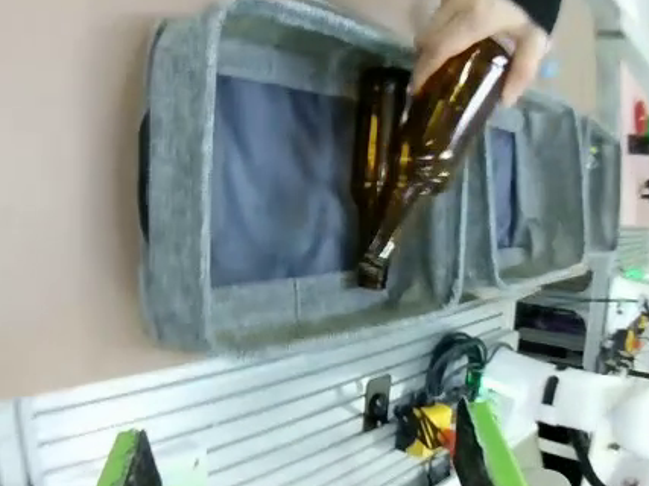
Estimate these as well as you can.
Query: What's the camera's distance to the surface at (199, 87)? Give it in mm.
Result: 286
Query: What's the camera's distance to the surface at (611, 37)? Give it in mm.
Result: 2446
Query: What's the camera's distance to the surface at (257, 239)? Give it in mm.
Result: 416
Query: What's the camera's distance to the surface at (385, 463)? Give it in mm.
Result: 849
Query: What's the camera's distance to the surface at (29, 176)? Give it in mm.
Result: 288
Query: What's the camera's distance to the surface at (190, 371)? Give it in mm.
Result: 550
